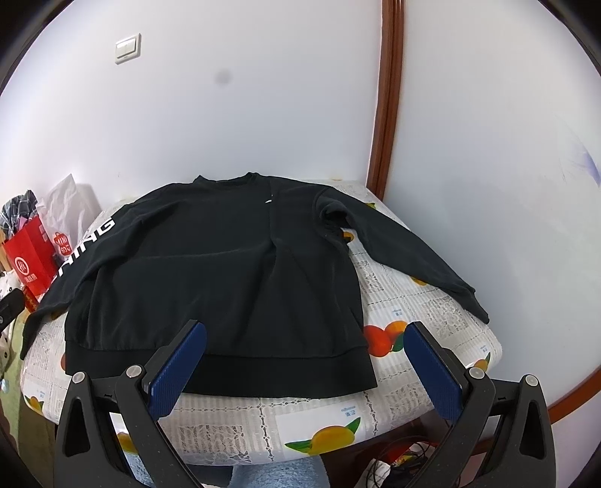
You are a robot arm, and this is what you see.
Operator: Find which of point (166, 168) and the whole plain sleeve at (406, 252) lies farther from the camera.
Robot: point (166, 168)
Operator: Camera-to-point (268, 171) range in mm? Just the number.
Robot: 667
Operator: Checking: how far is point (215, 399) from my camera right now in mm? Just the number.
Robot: 209
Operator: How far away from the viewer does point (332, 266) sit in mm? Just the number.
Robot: 367
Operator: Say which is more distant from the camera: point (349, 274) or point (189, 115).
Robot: point (189, 115)
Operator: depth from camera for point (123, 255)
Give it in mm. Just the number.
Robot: 356
